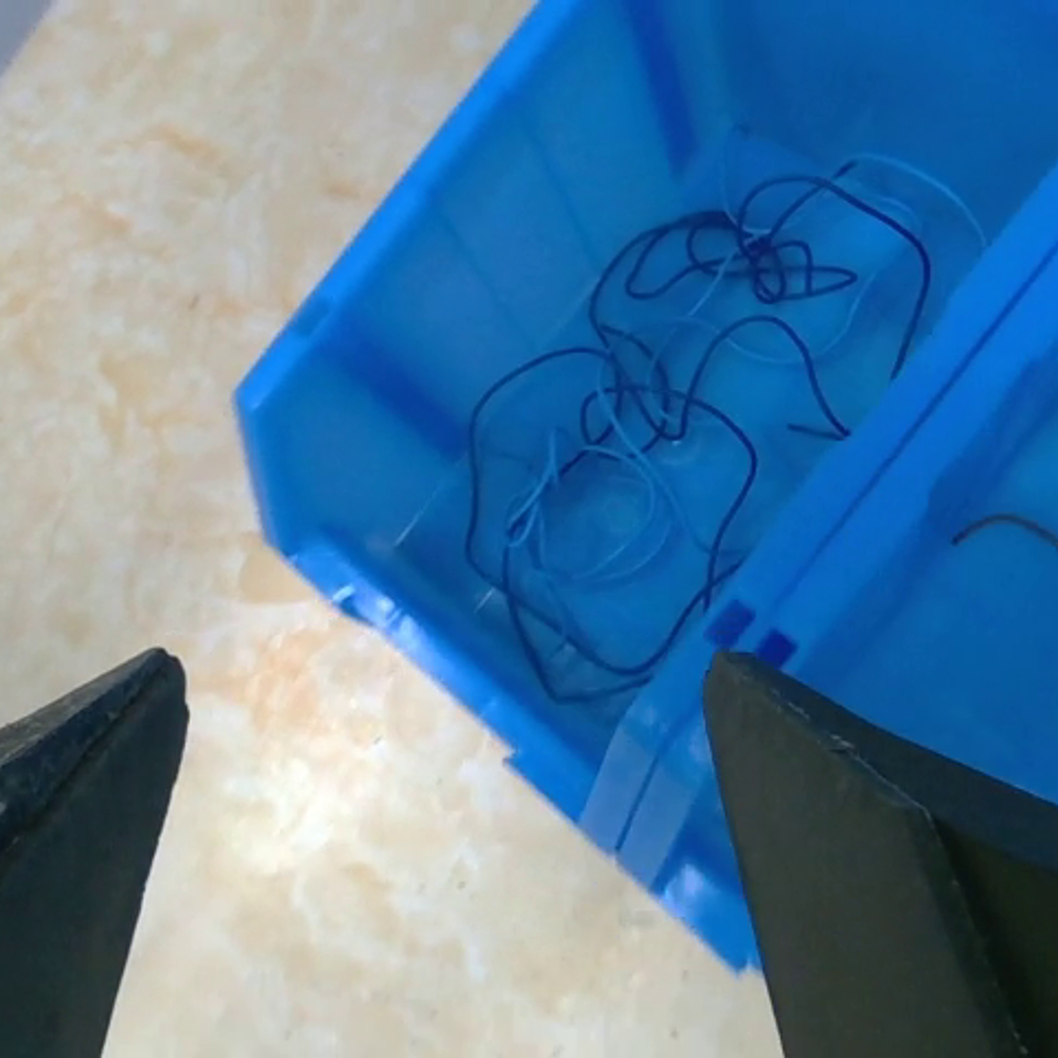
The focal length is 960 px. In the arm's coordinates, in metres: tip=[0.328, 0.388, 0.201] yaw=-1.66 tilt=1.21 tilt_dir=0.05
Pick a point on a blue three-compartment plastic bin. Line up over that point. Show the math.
Blue three-compartment plastic bin: at (827, 285)
Where the gripper would land: (645, 760)
Error right in the picture ≈ 0.073 m
Error up in the picture ≈ 0.155 m
Picture right, in the arm's axes = (cos(yaw), sin(yaw)) = (cos(-1.66), sin(-1.66)) = (-0.089, -0.996)
Picture up, in the arm's axes = (-sin(yaw), cos(yaw)) = (0.996, -0.089)
Move = error right × picture right + error up × picture up = 0.073 × (-0.089, -0.996) + 0.155 × (0.996, -0.089) = (0.148, -0.087) m
Target = tip + move = (0.328, 0.388) + (0.148, -0.087) = (0.476, 0.301) m
Distance to move = √(0.148² + (-0.087)²) = 0.172 m
Already lined up (within 0.02 m)? 0.172 ≥ 0.02, so no
